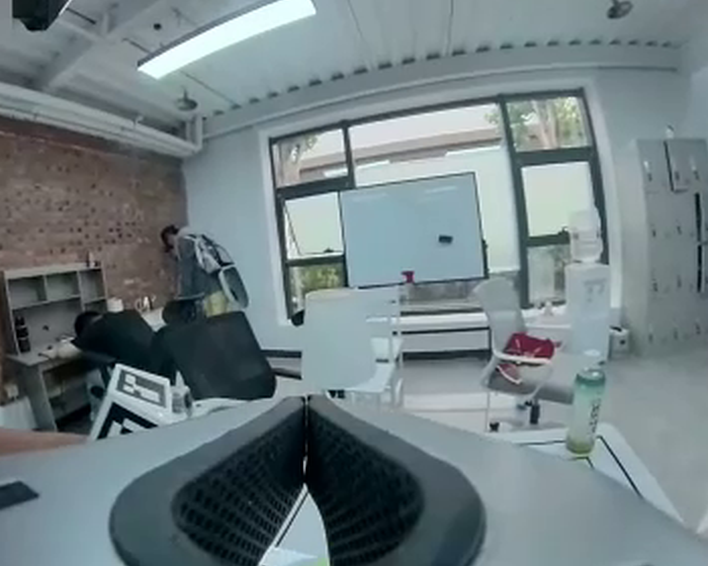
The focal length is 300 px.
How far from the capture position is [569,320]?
2.410 m

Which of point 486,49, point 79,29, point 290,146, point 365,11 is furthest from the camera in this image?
point 290,146

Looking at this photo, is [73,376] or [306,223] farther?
[306,223]

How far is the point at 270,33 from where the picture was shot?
1.754m

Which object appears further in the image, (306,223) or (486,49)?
(306,223)

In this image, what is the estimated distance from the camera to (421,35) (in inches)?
80.18

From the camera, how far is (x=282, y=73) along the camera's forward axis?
7.778 ft

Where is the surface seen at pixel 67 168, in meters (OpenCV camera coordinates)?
(-2.369, -0.924, 1.783)

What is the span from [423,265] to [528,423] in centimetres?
137.6

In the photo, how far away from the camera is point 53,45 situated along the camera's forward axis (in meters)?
1.099

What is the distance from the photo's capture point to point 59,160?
5.578ft

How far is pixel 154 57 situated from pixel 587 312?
356.6cm

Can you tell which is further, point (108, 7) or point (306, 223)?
point (306, 223)

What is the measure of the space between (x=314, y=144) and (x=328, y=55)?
1.070 m

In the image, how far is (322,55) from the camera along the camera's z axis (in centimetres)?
217.3

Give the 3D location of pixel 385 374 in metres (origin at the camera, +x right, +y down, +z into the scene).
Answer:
(0.189, 0.539, 1.798)

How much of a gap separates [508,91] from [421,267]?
2013mm

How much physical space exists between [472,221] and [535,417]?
149.0cm

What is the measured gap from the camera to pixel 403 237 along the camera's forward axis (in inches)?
99.84

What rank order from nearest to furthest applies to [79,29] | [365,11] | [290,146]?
[79,29] < [365,11] < [290,146]

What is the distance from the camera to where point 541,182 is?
276.1 cm

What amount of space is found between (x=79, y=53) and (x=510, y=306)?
3.104m

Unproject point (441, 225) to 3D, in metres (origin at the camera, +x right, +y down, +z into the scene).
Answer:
(0.721, -0.458, 2.461)
